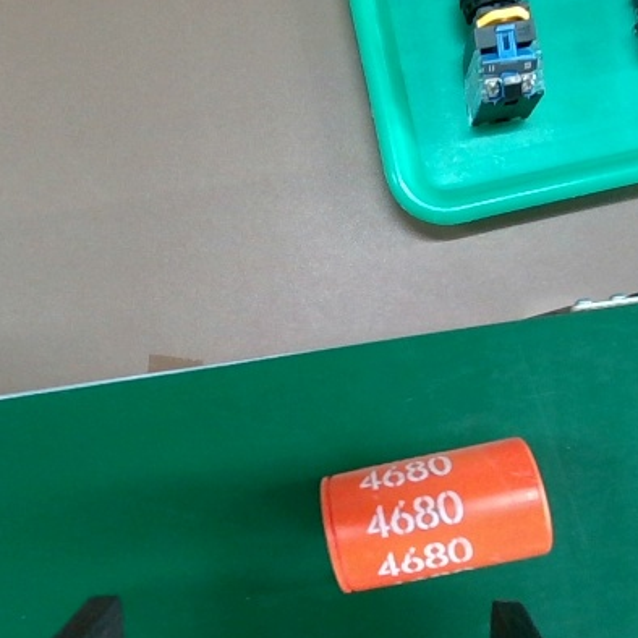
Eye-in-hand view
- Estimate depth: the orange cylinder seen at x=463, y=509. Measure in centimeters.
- 19.9 centimeters.
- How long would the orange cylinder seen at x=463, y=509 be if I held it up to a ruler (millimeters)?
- 71 millimeters.
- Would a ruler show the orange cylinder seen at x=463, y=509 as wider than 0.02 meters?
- Yes.
